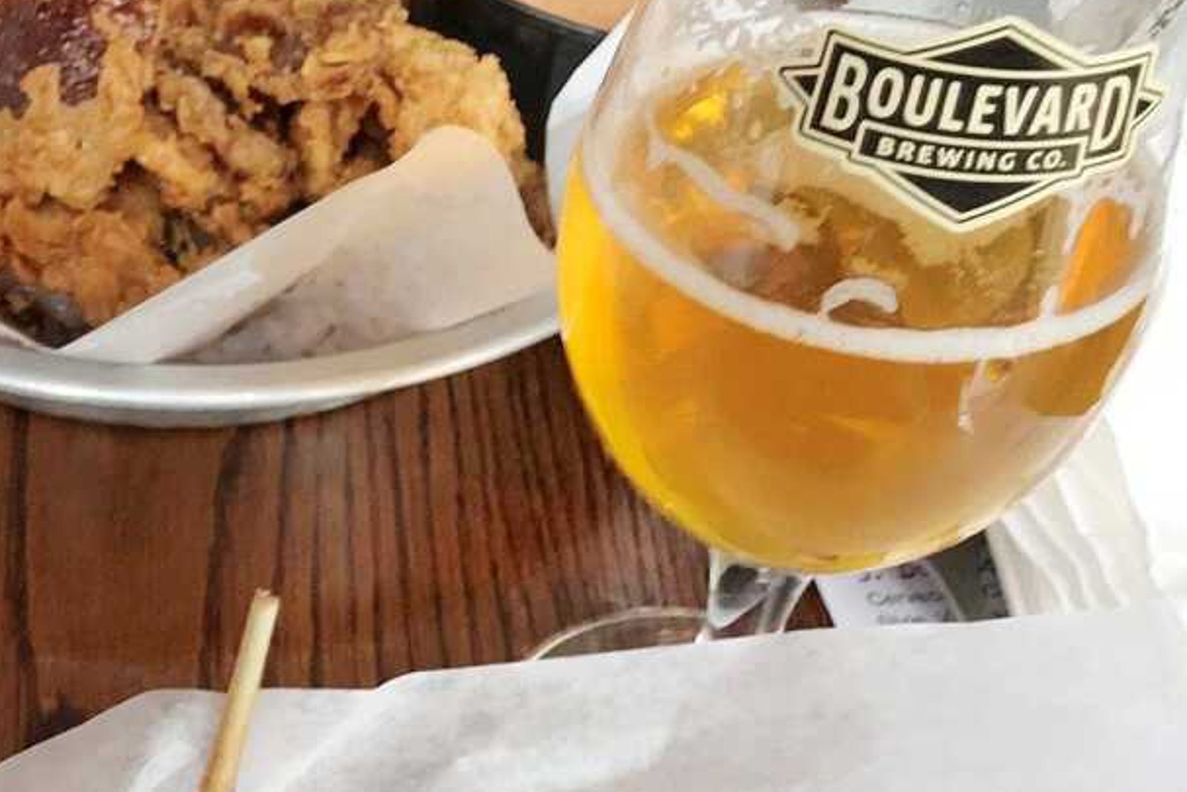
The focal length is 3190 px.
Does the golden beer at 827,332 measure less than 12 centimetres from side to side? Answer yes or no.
Yes
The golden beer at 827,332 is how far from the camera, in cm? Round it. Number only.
43
